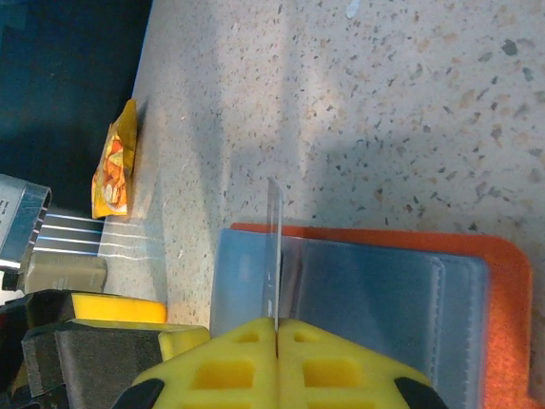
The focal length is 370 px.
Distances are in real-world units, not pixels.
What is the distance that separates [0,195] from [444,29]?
0.618 ft

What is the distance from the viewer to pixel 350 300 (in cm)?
11.6

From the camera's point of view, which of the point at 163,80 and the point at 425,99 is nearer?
the point at 425,99

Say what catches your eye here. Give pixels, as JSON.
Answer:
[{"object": "credit card", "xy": [274, 245]}]

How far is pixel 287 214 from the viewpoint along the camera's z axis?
0.529 feet

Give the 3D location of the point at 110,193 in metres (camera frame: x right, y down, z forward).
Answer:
(-0.180, -0.012, 0.413)

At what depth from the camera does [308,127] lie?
15.9 cm

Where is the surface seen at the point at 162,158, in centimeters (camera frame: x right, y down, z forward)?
(-10.2, -4.3, 34.4)

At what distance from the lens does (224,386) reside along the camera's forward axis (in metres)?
0.073

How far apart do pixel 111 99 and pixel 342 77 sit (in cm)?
53.5

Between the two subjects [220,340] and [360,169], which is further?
[360,169]

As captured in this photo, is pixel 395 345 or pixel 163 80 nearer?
pixel 395 345

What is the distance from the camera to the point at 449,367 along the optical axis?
85 millimetres

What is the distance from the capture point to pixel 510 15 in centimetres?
9.3

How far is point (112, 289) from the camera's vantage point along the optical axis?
1.398 feet

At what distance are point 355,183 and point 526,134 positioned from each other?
54mm

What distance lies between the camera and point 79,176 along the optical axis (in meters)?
0.582
